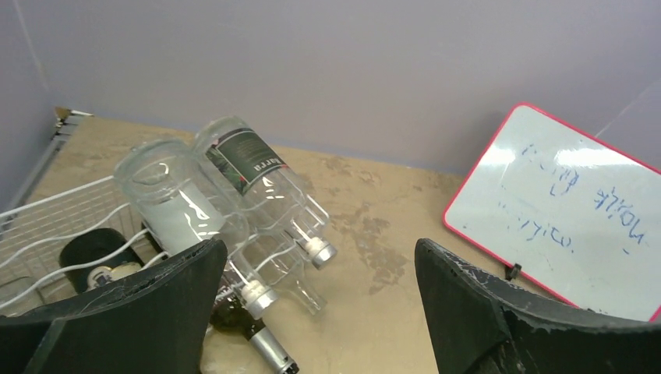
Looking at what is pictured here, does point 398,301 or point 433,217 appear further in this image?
point 433,217

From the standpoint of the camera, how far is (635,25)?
62.9 centimetres

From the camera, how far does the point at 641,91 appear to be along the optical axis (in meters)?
0.749

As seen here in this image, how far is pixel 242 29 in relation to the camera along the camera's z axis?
0.556 m

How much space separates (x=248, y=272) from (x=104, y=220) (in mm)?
277

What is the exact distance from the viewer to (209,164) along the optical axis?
415 mm

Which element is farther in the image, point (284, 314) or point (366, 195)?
point (366, 195)

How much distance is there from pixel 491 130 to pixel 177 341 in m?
0.821

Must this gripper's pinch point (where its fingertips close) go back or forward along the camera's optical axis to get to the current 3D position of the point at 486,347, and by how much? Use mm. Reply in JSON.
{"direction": "back", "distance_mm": 68}

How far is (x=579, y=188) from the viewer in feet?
2.119

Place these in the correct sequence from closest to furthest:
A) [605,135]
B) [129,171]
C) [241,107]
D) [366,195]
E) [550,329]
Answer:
[550,329], [129,171], [241,107], [366,195], [605,135]

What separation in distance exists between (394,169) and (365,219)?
0.631ft

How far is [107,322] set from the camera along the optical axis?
72mm

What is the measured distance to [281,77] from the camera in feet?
2.062

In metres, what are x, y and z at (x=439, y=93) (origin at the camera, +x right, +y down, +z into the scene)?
(0.215, -0.200, 0.694)

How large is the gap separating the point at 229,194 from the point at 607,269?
2.299 feet

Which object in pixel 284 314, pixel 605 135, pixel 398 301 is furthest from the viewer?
pixel 605 135

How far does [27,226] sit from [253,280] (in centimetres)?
36.7

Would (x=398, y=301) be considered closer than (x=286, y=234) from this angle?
No

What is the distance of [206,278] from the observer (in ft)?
0.422

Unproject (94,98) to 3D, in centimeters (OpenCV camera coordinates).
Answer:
(-45.2, -17.2, 62.1)

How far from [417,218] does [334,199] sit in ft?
0.607

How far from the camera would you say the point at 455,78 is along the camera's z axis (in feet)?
2.201

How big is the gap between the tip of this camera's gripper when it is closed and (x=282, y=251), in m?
0.310

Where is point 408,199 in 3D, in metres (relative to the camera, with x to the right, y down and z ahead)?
(0.164, 0.022, 0.752)

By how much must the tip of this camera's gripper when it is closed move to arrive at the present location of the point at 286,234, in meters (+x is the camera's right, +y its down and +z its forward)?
(-0.054, 0.030, 0.270)

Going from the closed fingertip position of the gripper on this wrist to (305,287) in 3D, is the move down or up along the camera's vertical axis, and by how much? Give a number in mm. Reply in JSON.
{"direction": "down", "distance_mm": 122}
